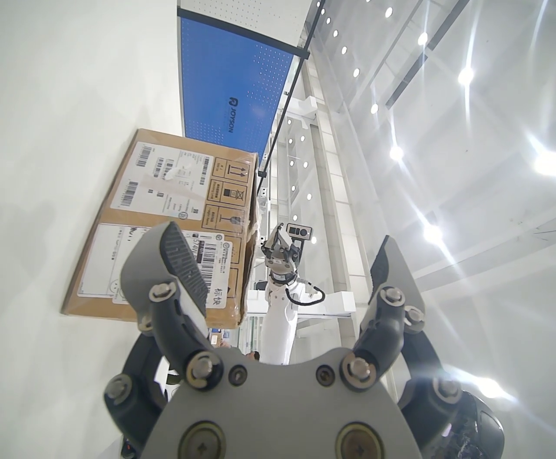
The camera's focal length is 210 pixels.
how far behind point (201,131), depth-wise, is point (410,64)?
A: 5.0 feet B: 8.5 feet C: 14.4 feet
B
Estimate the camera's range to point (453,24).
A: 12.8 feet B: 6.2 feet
A
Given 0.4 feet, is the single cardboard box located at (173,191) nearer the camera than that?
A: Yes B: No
B
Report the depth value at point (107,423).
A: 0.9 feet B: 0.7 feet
A
